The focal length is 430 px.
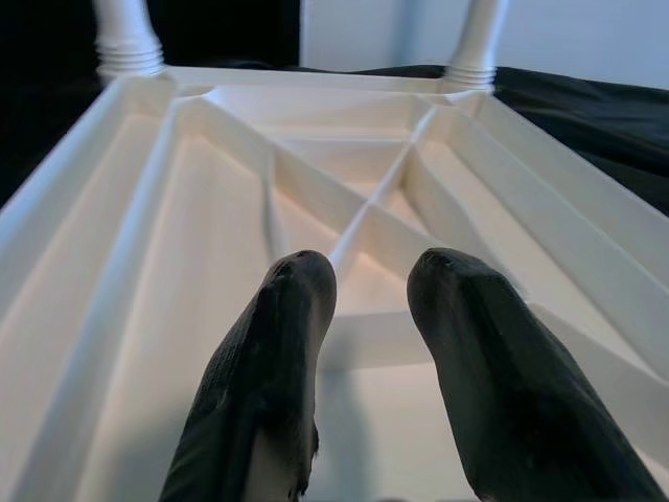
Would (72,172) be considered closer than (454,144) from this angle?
Yes

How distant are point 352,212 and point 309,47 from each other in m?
0.42

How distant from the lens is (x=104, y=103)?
0.853 ft

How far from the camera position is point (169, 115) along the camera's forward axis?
259 millimetres

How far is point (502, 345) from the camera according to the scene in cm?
6.3

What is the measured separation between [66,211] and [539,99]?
0.45 meters

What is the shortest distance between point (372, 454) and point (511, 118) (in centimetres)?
29.8

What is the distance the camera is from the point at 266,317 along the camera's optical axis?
69 mm

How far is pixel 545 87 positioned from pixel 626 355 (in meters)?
0.44

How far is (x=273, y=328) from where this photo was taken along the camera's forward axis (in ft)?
0.22

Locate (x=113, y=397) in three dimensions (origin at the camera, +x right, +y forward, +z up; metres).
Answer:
(-0.067, 0.122, -0.043)

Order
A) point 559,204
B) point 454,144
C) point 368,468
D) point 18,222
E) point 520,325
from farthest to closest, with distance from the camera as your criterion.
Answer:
1. point 454,144
2. point 559,204
3. point 18,222
4. point 368,468
5. point 520,325

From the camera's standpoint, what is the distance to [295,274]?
0.270 ft

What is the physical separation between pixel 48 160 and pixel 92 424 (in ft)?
0.48

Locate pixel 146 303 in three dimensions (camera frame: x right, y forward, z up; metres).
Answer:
(-0.071, 0.154, -0.019)

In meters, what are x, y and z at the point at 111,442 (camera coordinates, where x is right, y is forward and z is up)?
(-0.062, 0.113, -0.052)

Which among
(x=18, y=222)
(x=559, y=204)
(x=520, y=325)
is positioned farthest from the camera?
(x=559, y=204)

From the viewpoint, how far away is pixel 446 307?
8.0 centimetres

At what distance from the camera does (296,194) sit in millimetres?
231

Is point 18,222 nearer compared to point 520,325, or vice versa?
point 520,325

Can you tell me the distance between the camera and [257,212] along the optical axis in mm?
210

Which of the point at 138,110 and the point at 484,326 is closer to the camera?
the point at 484,326

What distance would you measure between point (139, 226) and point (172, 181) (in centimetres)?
4.6
